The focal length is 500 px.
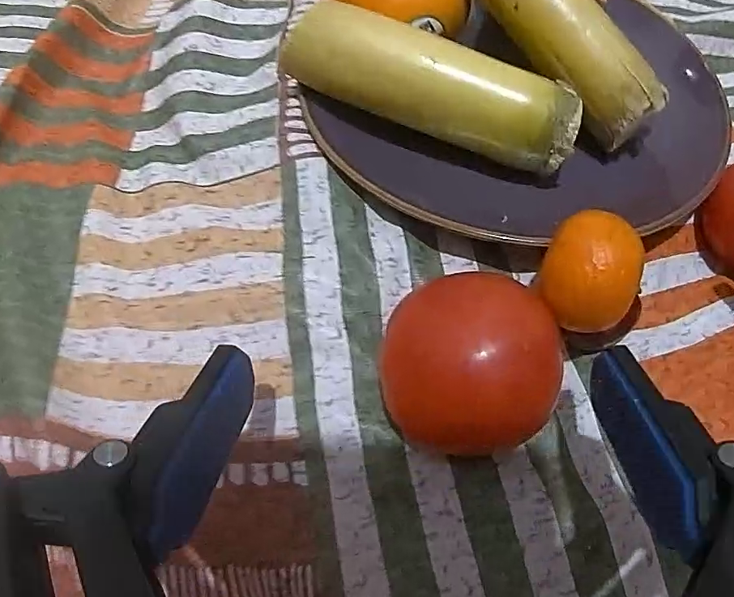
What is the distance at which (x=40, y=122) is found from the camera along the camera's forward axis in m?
0.19

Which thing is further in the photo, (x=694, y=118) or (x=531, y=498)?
(x=694, y=118)

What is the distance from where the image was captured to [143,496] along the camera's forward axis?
0.233ft

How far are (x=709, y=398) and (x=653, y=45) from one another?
0.18 metres

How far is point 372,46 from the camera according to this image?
0.16 meters

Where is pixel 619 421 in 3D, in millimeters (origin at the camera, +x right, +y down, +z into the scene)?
(52, 28, 93)

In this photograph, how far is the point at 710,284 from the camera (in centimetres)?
15.8

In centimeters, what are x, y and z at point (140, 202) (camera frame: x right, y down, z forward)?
(-9.1, -3.4, 18.1)

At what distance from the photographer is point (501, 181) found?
0.18 metres

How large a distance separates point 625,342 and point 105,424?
0.564 feet

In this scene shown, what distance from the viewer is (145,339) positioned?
0.510 ft

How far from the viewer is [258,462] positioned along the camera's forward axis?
0.14 m

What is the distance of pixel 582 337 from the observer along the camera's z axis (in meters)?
0.15

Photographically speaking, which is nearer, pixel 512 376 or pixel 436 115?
pixel 512 376

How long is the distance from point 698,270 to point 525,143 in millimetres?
86

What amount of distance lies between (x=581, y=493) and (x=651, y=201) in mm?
106

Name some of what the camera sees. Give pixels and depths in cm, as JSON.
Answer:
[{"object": "glossy red tomato", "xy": [471, 360], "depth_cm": 11.2}, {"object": "dark purple plate", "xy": [625, 182], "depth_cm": 17.0}, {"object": "small mandarin", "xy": [593, 270], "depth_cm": 11.7}]
